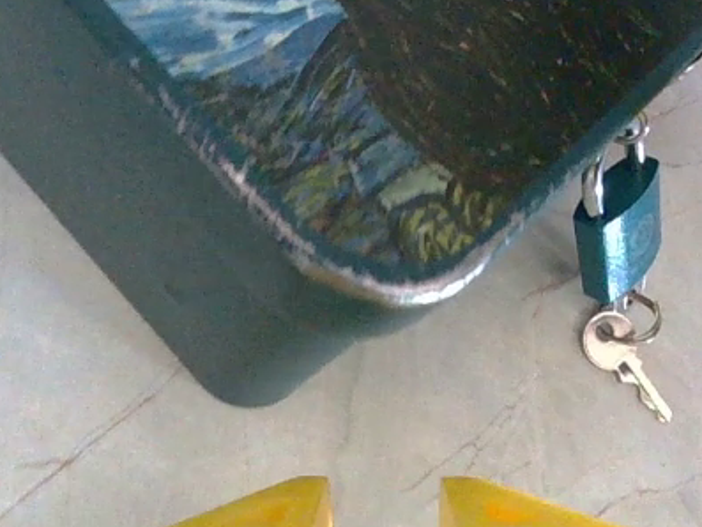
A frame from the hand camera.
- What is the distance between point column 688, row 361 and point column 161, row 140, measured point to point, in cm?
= 15.1
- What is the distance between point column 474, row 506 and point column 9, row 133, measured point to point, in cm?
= 9.8
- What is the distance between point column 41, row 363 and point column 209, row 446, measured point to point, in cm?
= 3.3
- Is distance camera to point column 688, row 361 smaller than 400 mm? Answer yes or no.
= Yes.
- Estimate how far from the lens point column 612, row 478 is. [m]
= 0.155
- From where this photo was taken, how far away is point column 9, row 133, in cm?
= 12.1
